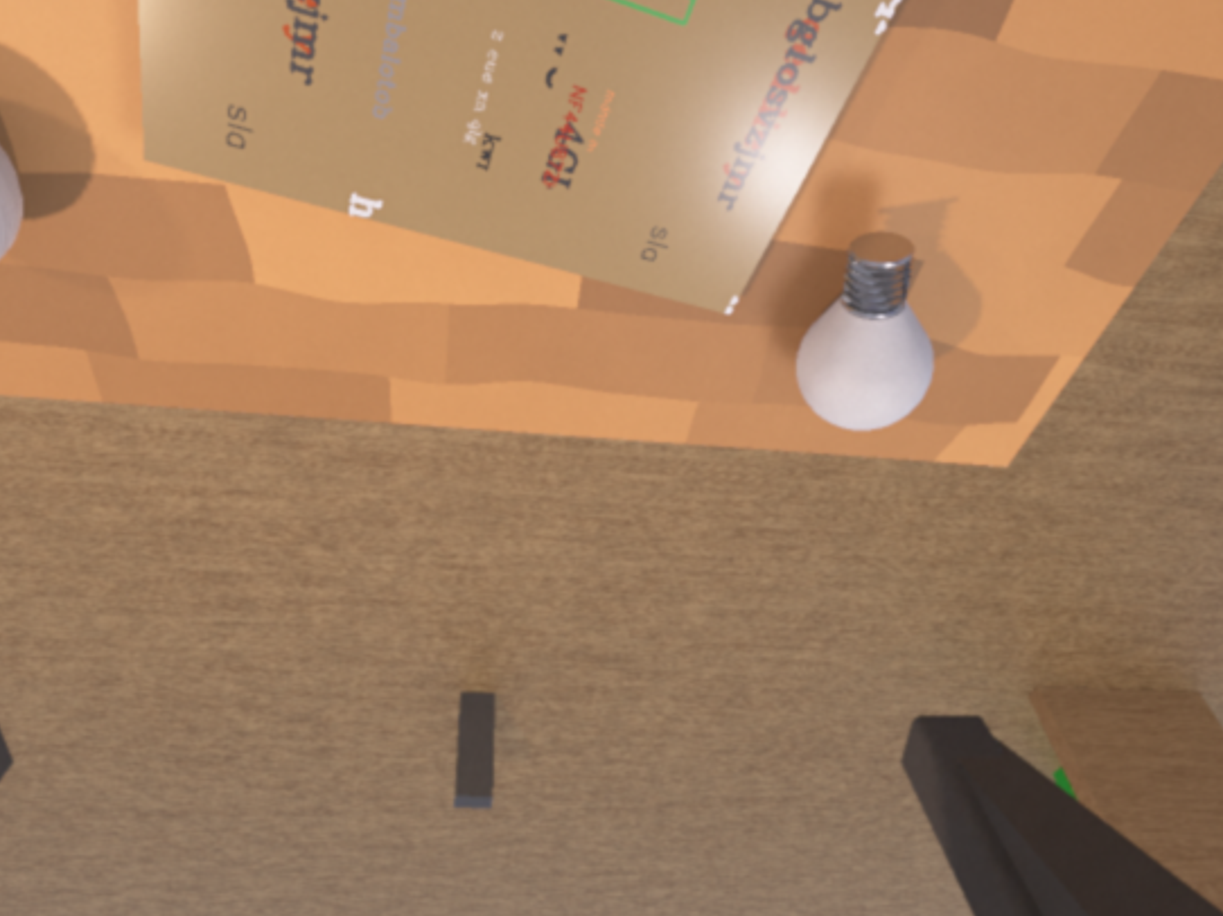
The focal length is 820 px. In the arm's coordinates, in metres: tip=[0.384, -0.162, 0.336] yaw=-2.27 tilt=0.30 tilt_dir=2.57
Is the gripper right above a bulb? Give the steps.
Bulb: at (867, 341)
Spot straight below the gripper: (497, 11)
Gap right in the picture ≈ 0.149 m
Gap up in the picture ≈ -0.114 m
Picture right, in the arm's axes = (cos(yaw), sin(yaw)) = (cos(-2.27), sin(-2.27)) = (-0.644, -0.765)
Picture up, in the arm's axes = (-sin(yaw), cos(yaw)) = (0.765, -0.644)
Move = gap right · picture right + gap up · picture up = 0.149 · (-0.644, -0.765) + (-0.114) · (0.765, -0.644) = (-0.183, -0.041) m
Goal = tip + move = (0.384, -0.162) + (-0.183, -0.041) = (0.201, -0.203) m
Length of the move = √((-0.183)² + (-0.041)²) = 0.188 m
Lined up (within 0.02 m)? 0.188 ≥ 0.02, so no
